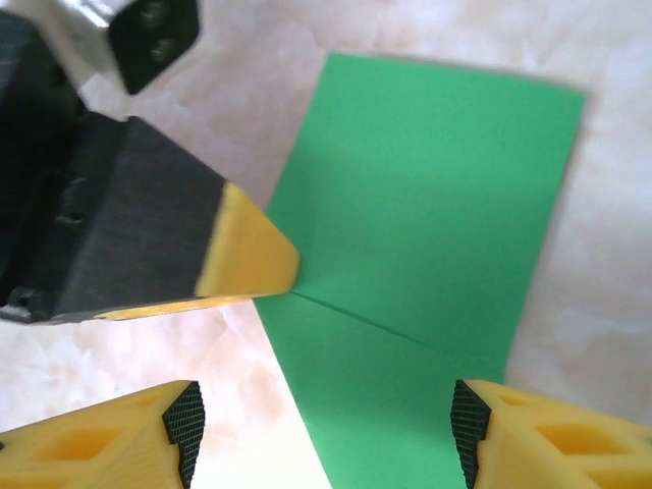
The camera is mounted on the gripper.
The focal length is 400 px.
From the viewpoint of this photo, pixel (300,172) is 19 centimeters away.
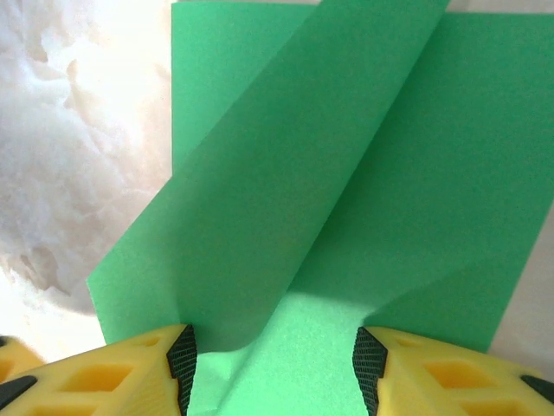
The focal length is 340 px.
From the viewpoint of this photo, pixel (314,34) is 7 centimeters away.
